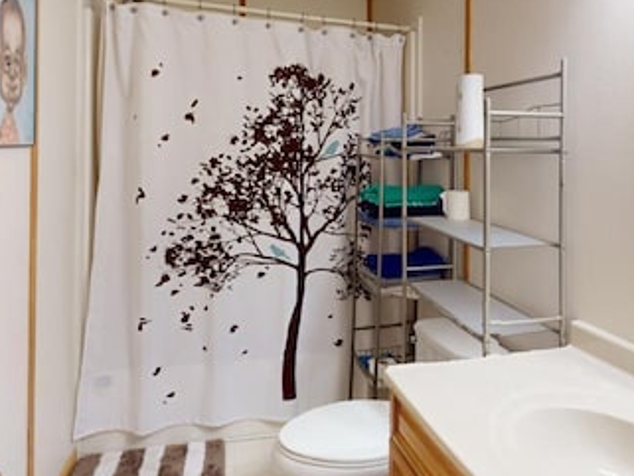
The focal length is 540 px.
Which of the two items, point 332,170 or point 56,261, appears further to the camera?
point 332,170

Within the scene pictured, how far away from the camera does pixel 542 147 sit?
5.17 ft

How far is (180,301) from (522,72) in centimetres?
166

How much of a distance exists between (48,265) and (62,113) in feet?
1.93

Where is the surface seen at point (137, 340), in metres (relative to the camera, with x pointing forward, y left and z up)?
(2.39, 0.80, -0.46)

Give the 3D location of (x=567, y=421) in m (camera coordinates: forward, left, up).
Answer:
(1.04, -0.50, -0.37)

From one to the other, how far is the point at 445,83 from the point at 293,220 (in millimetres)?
894

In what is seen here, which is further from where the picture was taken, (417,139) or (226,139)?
(226,139)

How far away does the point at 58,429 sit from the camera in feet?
6.90

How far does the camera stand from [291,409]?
259 centimetres

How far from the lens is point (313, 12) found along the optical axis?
3307mm

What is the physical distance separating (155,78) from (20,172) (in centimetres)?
84

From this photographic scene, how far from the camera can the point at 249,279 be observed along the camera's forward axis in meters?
2.50

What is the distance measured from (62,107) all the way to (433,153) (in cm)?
143

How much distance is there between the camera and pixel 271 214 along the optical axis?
2491 mm

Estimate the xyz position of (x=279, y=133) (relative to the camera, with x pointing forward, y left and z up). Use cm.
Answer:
(249, 17, 47)

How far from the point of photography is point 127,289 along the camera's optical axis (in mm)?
2379

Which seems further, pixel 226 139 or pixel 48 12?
pixel 226 139

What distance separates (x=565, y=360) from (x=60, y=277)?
70.5 inches

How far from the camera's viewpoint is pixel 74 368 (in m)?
2.28

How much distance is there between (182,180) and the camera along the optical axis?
239 centimetres
